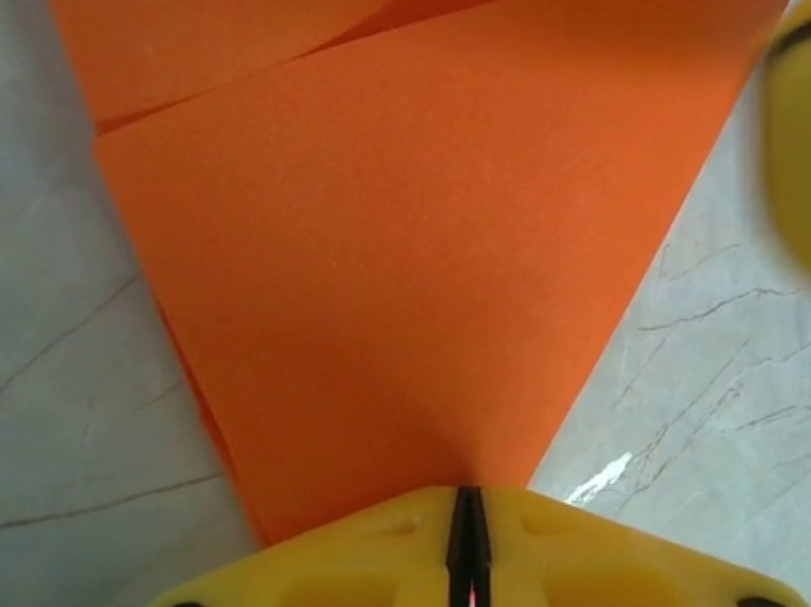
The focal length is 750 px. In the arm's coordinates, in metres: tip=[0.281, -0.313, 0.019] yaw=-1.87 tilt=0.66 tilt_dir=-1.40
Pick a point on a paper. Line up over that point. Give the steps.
Paper: at (416, 219)
Going straight down, the gripper lands at: (457, 515)
Offset right in the image ≈ -0.007 m
Offset up in the image ≈ 0.039 m
Image right, in the arm's axes = (cos(yaw), sin(yaw)) = (cos(-1.87), sin(-1.87)) = (-0.295, -0.956)
Image up, in the arm's axes = (-sin(yaw), cos(yaw)) = (0.956, -0.295)
Move = offset right × image right + offset up × image up = -0.007 × (-0.295, -0.956) + 0.039 × (0.956, -0.295) = (0.039, -0.005) m
New position = tip + move = (0.281, -0.313) + (0.039, -0.005) = (0.320, -0.318) m
Length of the move = √(0.039² + (-0.005)²) = 0.039 m
Lined up already (within 0.02 m)? 0.039 ≥ 0.02, so no
